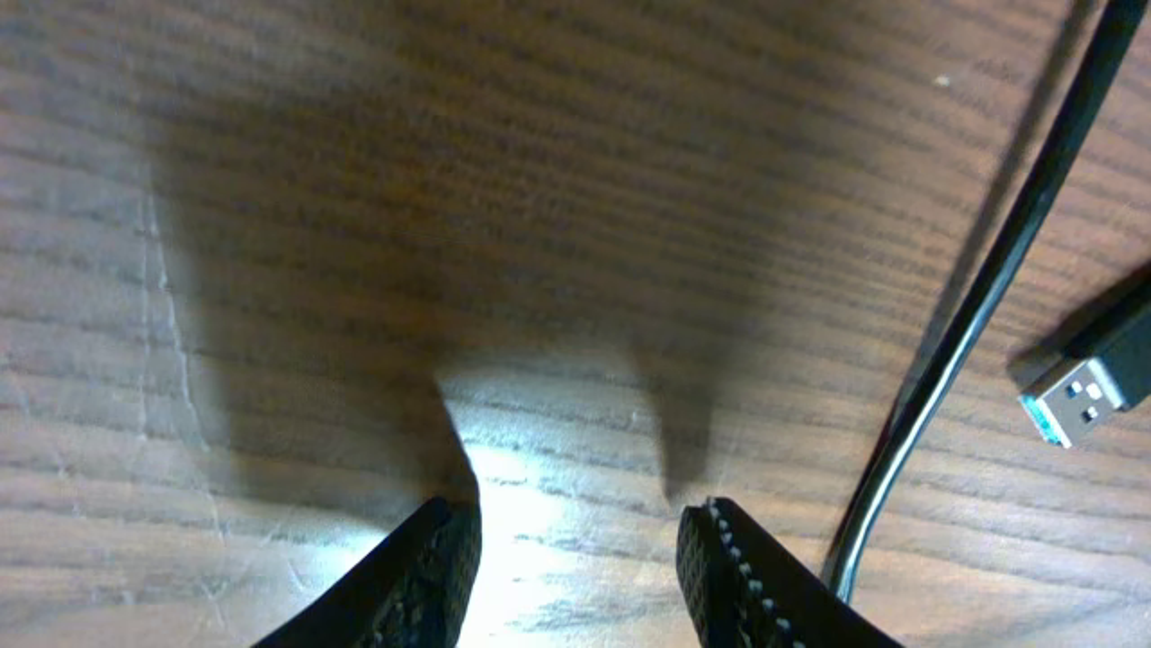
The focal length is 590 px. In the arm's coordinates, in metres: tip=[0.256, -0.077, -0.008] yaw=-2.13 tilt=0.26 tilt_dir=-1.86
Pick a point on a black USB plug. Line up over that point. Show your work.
Black USB plug: at (1097, 384)
Where the gripper would land: (564, 503)
Gap right in the picture ≈ 0.097 m
Gap up in the picture ≈ 0.019 m
Picture right, in the arm's axes = (cos(yaw), sin(yaw)) = (cos(-2.13), sin(-2.13)) = (-0.531, -0.848)
Picture up, in the arm's axes = (-sin(yaw), cos(yaw)) = (0.848, -0.531)
Move = gap right × picture right + gap up × picture up = 0.097 × (-0.531, -0.848) + 0.019 × (0.848, -0.531) = (-0.035, -0.092) m
Target = tip + move = (0.256, -0.077) + (-0.035, -0.092) = (0.221, -0.169) m
Distance to move = √((-0.035)² + (-0.092)²) = 0.098 m
Lined up before moving (within 0.02 m)? 0.098 ≥ 0.02, so no
